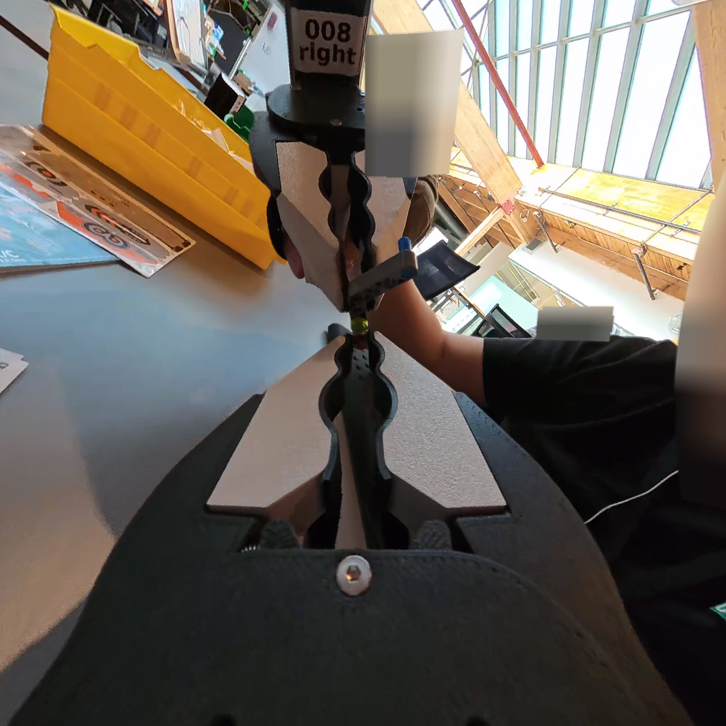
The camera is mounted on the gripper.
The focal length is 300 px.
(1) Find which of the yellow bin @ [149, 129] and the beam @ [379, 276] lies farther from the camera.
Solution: yellow bin
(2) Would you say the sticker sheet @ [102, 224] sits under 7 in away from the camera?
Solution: Nope.
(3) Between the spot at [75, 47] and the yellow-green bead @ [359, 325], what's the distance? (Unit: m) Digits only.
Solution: 0.420
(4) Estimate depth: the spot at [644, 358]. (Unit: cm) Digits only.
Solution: 33.8
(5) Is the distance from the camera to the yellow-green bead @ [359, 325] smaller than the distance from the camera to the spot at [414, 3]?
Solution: Yep.
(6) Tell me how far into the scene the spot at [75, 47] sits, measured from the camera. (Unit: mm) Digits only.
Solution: 289
